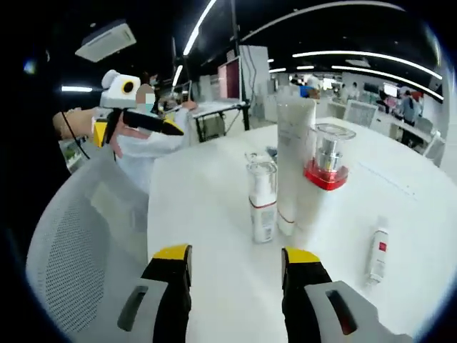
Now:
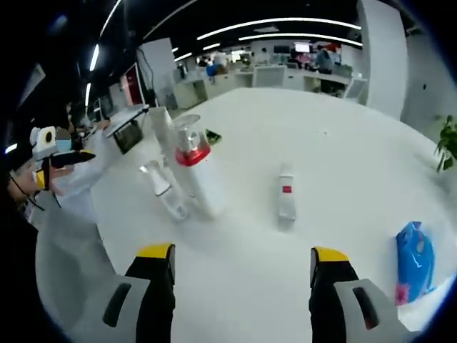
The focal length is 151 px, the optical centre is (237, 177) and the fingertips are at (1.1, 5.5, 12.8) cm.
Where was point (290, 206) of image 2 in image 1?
[382, 266]
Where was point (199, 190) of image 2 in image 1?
[313, 218]
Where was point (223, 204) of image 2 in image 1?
[320, 242]
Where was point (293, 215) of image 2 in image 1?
[380, 277]
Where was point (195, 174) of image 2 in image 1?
[324, 201]
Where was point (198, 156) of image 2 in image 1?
[336, 181]
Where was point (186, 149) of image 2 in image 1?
[324, 167]
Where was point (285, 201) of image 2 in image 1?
[379, 260]
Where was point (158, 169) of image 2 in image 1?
[270, 176]
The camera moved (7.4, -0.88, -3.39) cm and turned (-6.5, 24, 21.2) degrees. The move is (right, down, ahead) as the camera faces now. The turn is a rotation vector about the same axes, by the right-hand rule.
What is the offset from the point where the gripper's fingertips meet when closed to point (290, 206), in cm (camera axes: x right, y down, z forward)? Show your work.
Match in image 1: (382, 266)
Lens distortion: too large to triangulate
Depth ≈ 21.2 cm
Right of the camera ≈ 7.9 cm
Down from the camera ≈ 4.2 cm
Offset = (right, down, depth) − fingertips = (7.9, 4.2, 21.2) − (1.1, 5.5, 12.8) = (6.8, -1.3, 8.4) cm
Between the fingers? no
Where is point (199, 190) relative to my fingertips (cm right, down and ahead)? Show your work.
Match in image 1: (313, 218)
Lens distortion: too large to triangulate
Depth ≈ 19.5 cm
Right of the camera = (x − centre x) × depth / focal length = (199 − 237) × 19.5 / 151 = -4.9 cm
Down from the camera = (y − centre y) × depth / focal length = (190 − 177) × 19.5 / 151 = 1.7 cm
Offset = (right, down, depth) − fingertips = (-4.9, 1.7, 19.5) − (1.1, 5.5, 12.8) = (-6.0, -3.8, 6.7) cm
Between the fingers? no
